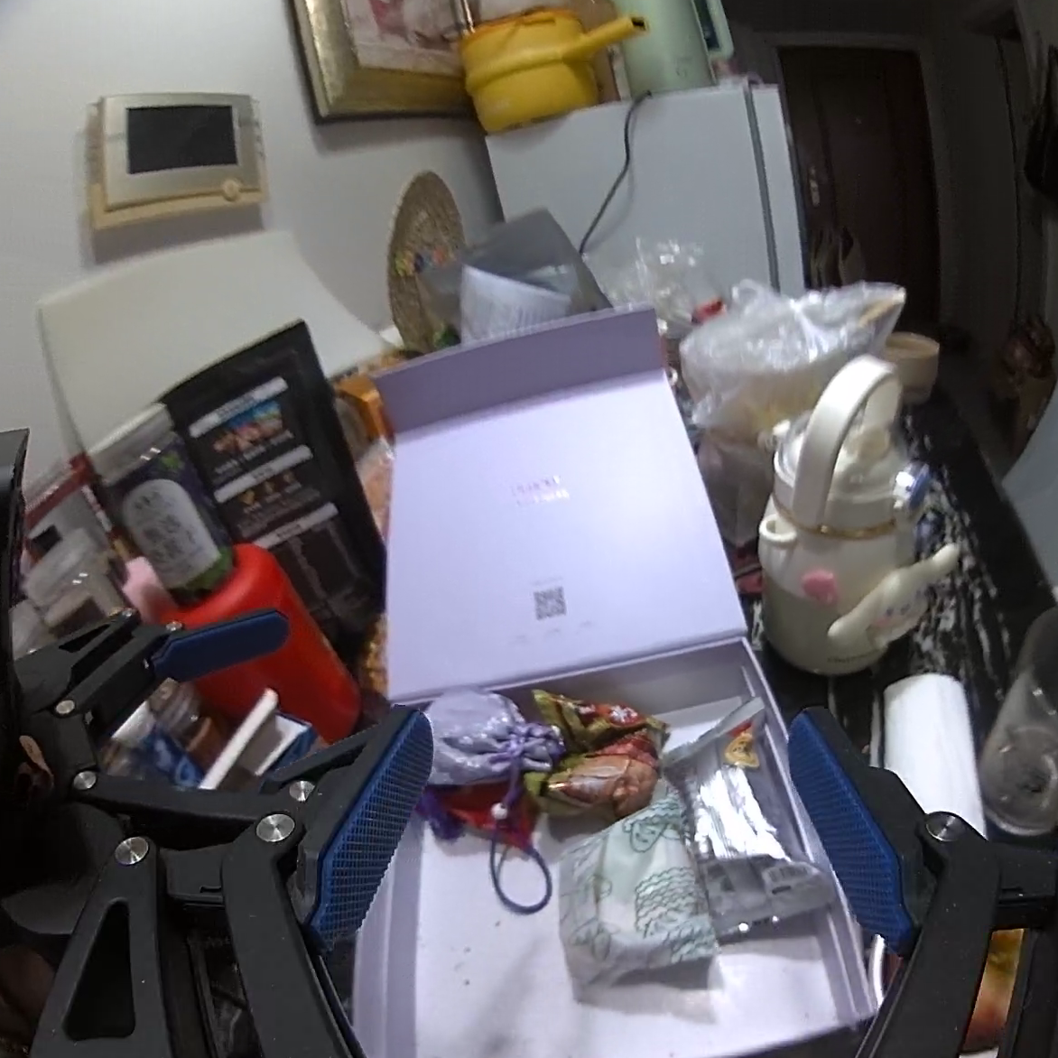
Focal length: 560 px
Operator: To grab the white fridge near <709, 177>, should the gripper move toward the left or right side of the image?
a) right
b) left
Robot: a) right
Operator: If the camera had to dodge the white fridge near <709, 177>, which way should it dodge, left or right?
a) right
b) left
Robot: b) left
